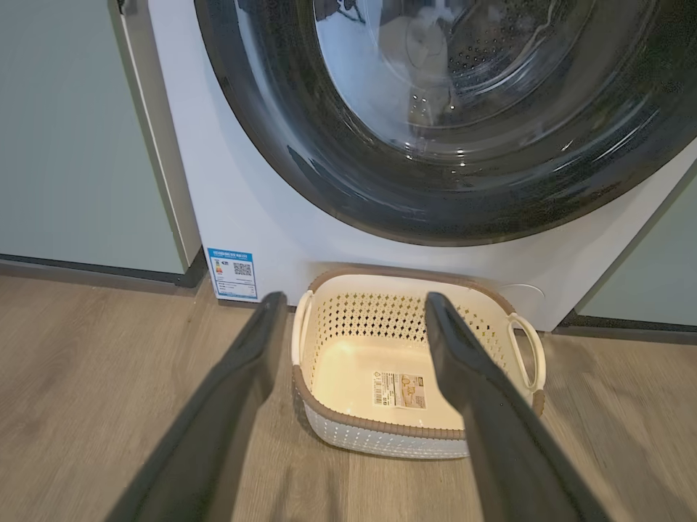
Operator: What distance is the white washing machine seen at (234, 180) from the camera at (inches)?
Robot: ~17 inches
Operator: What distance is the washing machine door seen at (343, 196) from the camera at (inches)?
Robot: ~16 inches
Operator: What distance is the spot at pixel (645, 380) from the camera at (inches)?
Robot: ~24 inches
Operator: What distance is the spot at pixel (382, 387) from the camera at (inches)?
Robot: ~21 inches
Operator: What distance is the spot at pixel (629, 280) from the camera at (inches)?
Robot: ~20 inches
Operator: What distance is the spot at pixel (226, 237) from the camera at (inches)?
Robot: ~20 inches
